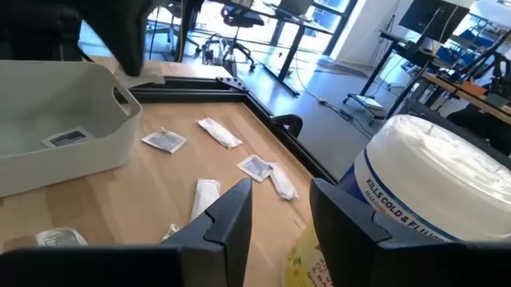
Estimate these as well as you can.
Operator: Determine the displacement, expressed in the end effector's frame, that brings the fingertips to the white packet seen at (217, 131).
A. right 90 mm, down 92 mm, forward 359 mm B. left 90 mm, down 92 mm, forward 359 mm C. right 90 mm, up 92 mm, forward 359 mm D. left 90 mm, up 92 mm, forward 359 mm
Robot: B.
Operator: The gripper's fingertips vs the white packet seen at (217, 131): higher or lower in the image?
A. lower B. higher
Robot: A.
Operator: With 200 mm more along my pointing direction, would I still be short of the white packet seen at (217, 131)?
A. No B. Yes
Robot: B.
